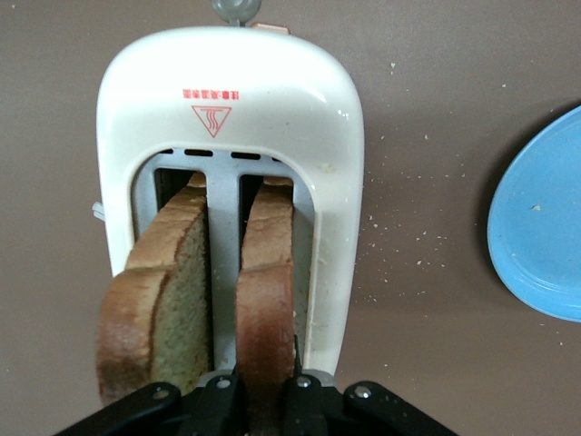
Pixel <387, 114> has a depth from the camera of 0.294m.
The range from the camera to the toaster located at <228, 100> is 0.146m.
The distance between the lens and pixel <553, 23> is 0.259m.
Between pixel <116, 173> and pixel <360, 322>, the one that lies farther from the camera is pixel <360, 322>.
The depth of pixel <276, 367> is 0.115m.
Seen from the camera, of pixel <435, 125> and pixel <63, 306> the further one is pixel <63, 306>.
